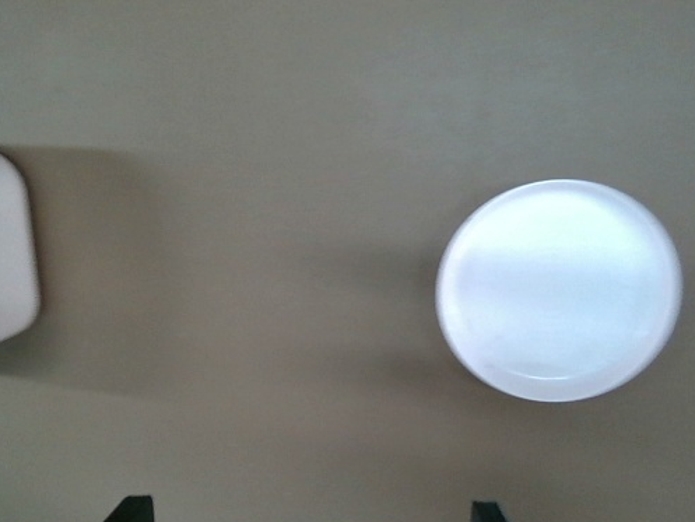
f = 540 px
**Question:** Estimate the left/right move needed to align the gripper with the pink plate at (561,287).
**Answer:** right by 18.6 cm

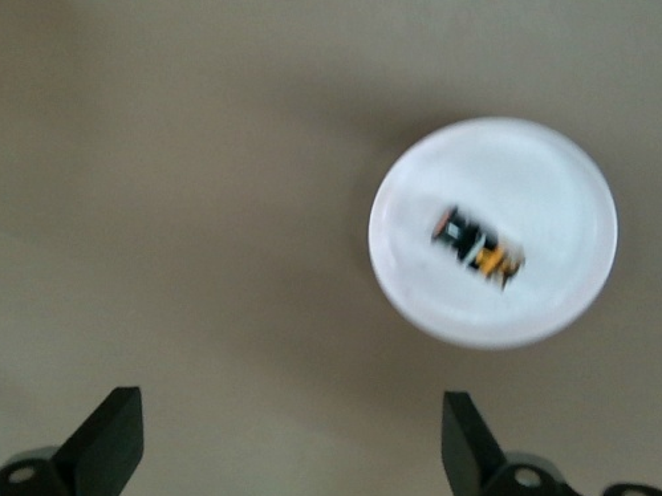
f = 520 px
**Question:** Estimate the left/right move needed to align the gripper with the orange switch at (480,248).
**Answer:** right by 12.6 cm

